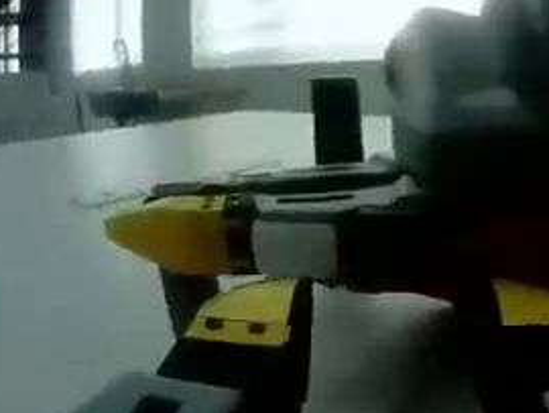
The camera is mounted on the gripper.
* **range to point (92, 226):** 42.8 cm.
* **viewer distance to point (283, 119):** 108.4 cm.
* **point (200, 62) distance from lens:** 227.0 cm.
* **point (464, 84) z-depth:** 13.4 cm.
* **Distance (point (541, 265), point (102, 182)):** 57.7 cm.
